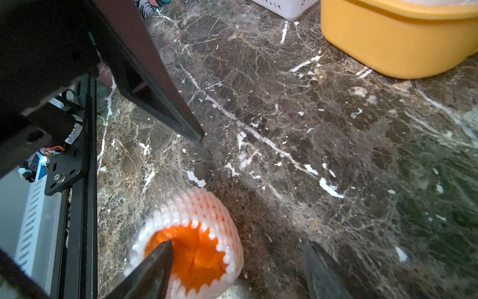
Which half of the picture would contain the part of the yellow tub at (x=410, y=40), left or right, after a flip that keeps the left and right edges where they are?
right
If the photo were flipped horizontally, which side would the yellow tub at (x=410, y=40) be on, right or left?
left
